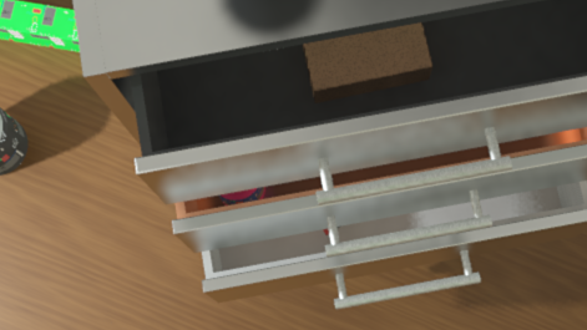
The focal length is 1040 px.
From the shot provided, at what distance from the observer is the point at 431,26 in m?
0.891

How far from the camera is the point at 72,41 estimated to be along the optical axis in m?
1.341

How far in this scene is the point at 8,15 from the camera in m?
1.346

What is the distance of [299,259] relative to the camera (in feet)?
3.424

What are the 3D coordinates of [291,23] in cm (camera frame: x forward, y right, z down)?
(74.9, -0.2, -10.2)

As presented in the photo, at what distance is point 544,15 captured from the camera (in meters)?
0.889

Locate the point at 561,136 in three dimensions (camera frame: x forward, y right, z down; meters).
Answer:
(1.012, 0.263, -0.028)

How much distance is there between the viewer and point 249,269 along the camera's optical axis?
1.044 meters

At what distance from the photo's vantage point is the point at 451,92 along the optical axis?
87.8cm

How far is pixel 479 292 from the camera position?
4.227 feet

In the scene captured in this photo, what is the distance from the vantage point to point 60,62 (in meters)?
1.381

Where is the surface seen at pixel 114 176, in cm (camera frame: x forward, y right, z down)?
(134.4, -23.1, 1.4)
